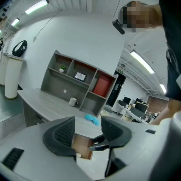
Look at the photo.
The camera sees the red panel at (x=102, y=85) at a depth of 70 centimetres.
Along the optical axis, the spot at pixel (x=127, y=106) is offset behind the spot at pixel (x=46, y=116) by 214 centimetres.
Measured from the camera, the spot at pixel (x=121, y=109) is 358 centimetres away.
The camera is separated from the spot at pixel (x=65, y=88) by 73 centimetres.
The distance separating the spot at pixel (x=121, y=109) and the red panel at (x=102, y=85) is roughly 388 centimetres.
